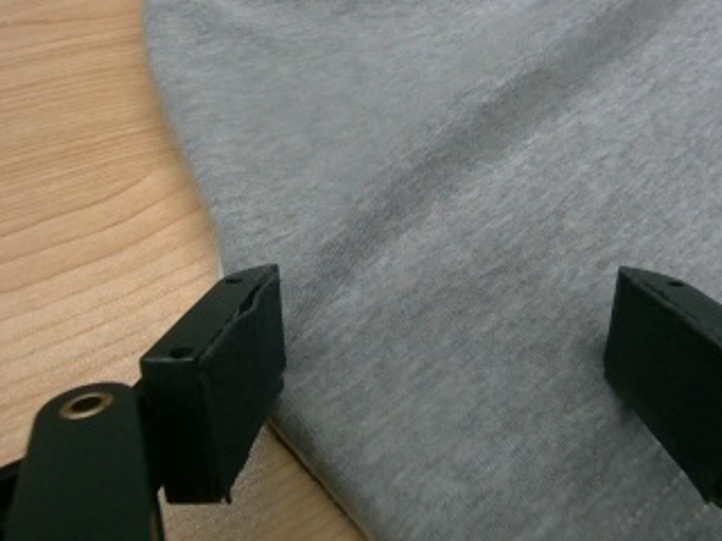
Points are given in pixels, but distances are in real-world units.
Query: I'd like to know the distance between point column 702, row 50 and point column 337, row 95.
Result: 11.8 centimeters or so.
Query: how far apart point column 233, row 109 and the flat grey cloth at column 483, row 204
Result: About 7.7 centimeters apart.
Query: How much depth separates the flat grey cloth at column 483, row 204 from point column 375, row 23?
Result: About 5.3 centimeters further away.
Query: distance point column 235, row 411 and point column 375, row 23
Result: About 14.0 centimeters, straight-line.
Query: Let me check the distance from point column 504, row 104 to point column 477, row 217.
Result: Around 4.2 centimeters.
